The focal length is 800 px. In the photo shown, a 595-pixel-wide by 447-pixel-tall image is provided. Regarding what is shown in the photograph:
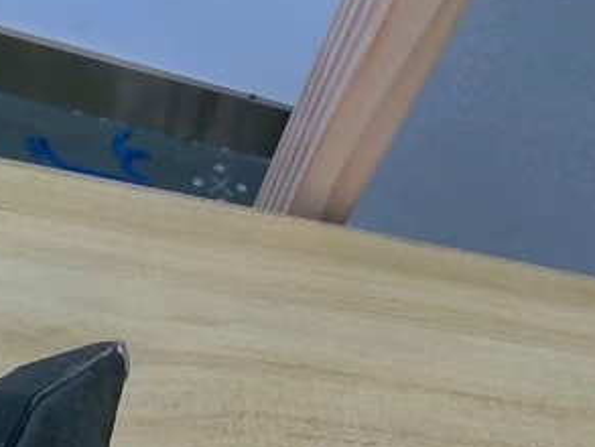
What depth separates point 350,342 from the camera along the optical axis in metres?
0.207

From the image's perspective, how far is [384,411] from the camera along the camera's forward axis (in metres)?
0.194

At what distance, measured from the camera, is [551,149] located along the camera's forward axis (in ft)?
1.649

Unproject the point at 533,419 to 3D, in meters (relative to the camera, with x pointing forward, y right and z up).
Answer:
(0.205, 0.062, -0.052)

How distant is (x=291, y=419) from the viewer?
0.605ft

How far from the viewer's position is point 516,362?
218 mm

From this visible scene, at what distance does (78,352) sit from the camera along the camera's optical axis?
0.331 ft

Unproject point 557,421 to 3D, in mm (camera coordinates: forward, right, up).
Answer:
(206, 69, -53)

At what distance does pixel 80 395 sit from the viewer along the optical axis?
0.087 m

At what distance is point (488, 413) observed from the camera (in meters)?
0.202

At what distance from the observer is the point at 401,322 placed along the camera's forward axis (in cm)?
21.7

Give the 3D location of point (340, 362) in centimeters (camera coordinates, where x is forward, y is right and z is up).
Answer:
(20.1, 1.1, -3.6)
